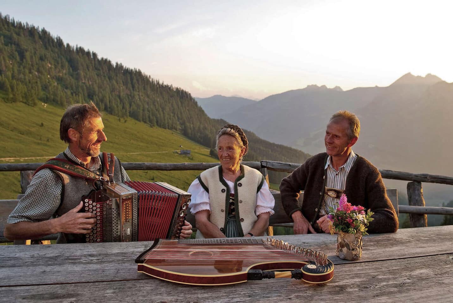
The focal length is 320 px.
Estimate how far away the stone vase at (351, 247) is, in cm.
199.7
